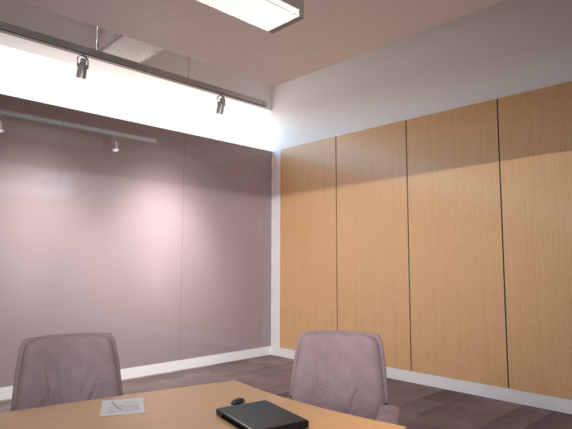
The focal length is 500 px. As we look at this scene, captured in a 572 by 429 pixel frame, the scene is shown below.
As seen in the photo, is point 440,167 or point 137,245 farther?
point 137,245

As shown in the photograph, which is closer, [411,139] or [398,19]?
[398,19]

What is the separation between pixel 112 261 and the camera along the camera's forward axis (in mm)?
5756

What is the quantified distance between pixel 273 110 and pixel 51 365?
5.72 meters

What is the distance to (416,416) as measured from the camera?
4411 mm

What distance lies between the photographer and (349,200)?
647 cm

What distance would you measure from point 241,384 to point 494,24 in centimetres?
466

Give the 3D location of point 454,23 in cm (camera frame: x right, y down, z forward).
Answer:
(188, -214, 559)

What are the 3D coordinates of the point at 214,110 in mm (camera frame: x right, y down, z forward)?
(-1055, -1535, 7333)

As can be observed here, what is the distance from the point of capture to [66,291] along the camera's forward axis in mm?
5369

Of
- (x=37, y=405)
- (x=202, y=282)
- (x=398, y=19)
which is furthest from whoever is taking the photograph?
(x=202, y=282)

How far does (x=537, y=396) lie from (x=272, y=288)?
3.78 m

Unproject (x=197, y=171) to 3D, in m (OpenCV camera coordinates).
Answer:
(-1.18, -0.57, 6.66)

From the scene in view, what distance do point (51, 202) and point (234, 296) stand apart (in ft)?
8.94

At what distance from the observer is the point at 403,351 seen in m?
5.75

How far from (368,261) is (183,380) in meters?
2.60

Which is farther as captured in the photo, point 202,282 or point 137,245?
point 202,282

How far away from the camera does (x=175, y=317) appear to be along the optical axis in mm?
6281

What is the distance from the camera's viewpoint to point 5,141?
505cm

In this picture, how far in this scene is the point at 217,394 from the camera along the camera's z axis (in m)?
2.25

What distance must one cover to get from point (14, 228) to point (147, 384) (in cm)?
218

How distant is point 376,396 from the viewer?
264cm

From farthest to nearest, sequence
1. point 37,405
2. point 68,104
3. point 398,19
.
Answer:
point 68,104
point 398,19
point 37,405
